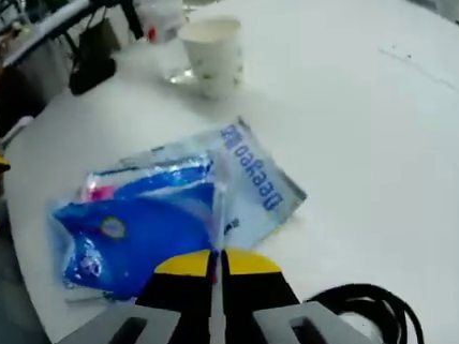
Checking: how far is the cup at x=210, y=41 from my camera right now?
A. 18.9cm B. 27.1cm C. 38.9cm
A
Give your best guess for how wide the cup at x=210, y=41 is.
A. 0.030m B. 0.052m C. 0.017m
B
